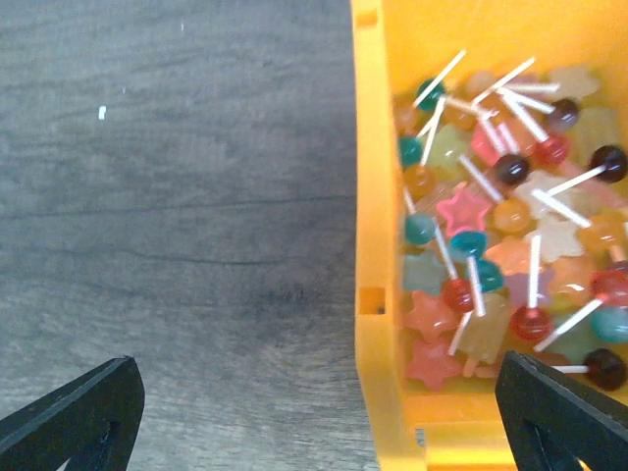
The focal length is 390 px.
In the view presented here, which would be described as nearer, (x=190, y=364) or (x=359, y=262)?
(x=359, y=262)

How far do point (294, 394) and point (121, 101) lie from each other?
0.205 m

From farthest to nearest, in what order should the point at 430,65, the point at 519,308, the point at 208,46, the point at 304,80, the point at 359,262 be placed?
1. the point at 208,46
2. the point at 304,80
3. the point at 430,65
4. the point at 519,308
5. the point at 359,262

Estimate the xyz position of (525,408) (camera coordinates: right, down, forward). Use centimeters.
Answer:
(4.5, 3.7, 8.3)

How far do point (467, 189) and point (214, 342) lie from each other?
13.7 centimetres

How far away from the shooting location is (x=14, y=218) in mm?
232

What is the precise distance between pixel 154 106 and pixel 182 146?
0.123 ft

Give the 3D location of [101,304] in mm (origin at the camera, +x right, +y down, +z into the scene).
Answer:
(-116, 35, 204)

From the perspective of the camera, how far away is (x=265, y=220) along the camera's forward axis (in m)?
0.198

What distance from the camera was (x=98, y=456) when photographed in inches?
3.14

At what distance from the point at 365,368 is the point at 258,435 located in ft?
0.319

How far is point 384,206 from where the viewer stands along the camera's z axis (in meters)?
0.105

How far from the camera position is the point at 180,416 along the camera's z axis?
0.180m

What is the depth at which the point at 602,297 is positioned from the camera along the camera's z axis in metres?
0.144

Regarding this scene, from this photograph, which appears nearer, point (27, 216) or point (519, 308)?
point (519, 308)

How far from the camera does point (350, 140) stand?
0.200 meters

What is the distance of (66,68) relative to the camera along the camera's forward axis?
25.8 centimetres

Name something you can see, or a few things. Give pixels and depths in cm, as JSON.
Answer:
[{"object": "candies", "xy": [491, 255], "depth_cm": 15.8}]
